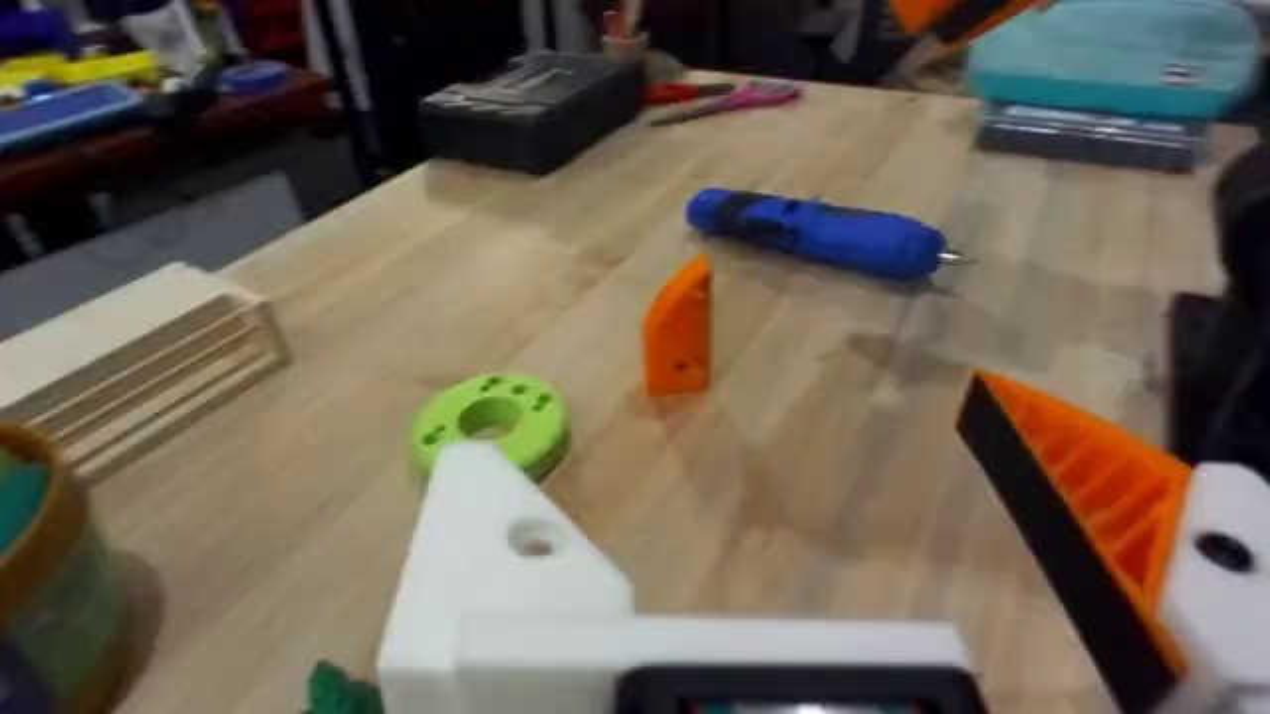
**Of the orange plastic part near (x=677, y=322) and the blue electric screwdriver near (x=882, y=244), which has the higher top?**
Of the orange plastic part near (x=677, y=322) and the blue electric screwdriver near (x=882, y=244), the orange plastic part is taller.

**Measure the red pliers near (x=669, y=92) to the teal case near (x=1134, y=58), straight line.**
The estimated distance from the teal case near (x=1134, y=58) to the red pliers near (x=669, y=92) is 481 mm.

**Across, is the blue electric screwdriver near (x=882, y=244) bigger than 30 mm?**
yes

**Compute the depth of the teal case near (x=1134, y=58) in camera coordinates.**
The camera depth at the teal case near (x=1134, y=58) is 657 mm.

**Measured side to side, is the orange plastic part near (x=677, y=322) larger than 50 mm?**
no

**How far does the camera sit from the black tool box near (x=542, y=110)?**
The range from the camera to the black tool box near (x=542, y=110) is 729 mm.

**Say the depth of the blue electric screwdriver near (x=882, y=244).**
Measured from the camera, the blue electric screwdriver near (x=882, y=244) is 524 mm away.

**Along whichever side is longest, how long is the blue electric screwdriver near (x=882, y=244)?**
The estimate for the length of the blue electric screwdriver near (x=882, y=244) is 219 mm.

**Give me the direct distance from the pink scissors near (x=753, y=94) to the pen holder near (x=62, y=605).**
Straight-line distance, the pink scissors near (x=753, y=94) to the pen holder near (x=62, y=605): 826 mm.

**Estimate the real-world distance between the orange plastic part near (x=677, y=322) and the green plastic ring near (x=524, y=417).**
The distance separating the orange plastic part near (x=677, y=322) and the green plastic ring near (x=524, y=417) is roughly 105 mm.

